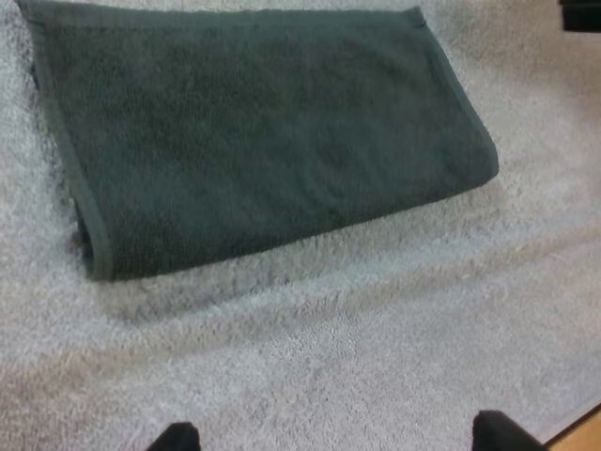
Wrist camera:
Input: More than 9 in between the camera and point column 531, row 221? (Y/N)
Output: Y.
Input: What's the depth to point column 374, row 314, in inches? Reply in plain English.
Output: The estimated depth of point column 374, row 314 from the camera is 14.8 in.
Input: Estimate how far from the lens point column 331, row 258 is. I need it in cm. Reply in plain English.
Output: Measured from the camera, point column 331, row 258 is 37.0 cm away.
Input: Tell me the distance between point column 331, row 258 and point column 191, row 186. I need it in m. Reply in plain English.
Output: The estimated distance from point column 191, row 186 to point column 331, row 258 is 0.101 m.
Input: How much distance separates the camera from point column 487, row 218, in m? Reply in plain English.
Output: The camera sees point column 487, row 218 at a depth of 0.453 m.
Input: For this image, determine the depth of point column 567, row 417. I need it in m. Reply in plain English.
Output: From the viewpoint of this photo, point column 567, row 417 is 0.443 m away.
